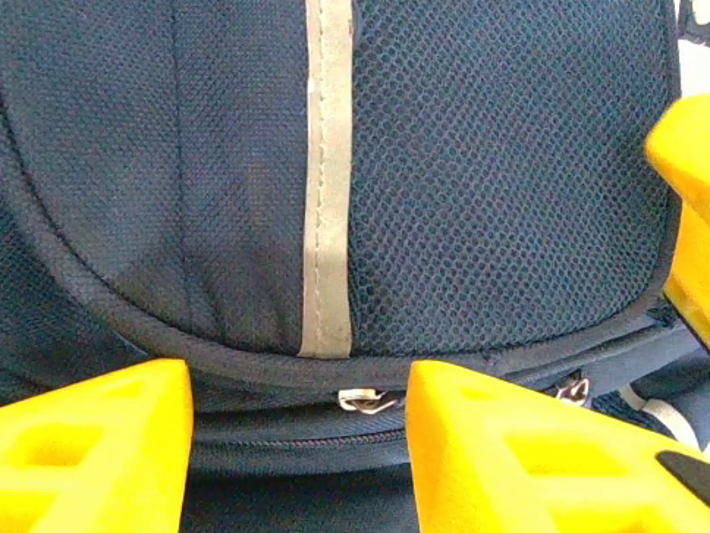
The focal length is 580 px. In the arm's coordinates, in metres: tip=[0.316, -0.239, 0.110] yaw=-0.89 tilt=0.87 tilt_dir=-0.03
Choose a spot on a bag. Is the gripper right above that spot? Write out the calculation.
Bag: at (189, 110)
Going straight down, the gripper lands at: (284, 384)
Error right in the picture ≈ -0.015 m
Error up in the picture ≈ 0.048 m
Picture right, in the arm's axes = (cos(yaw), sin(yaw)) = (cos(-0.89), sin(-0.89)) = (0.629, -0.777)
Picture up, in the arm's axes = (-sin(yaw), cos(yaw)) = (0.777, 0.629)
Move = error right × picture right + error up × picture up = -0.015 × (0.629, -0.777) + 0.048 × (0.777, 0.629) = (0.028, 0.042) m
Goal = tip + move = (0.316, -0.239) + (0.028, 0.042) = (0.344, -0.197) m
Distance to move = √(0.028² + 0.042²) = 0.050 m
Lined up (within 0.02 m)? 0.050 ≥ 0.02, so no
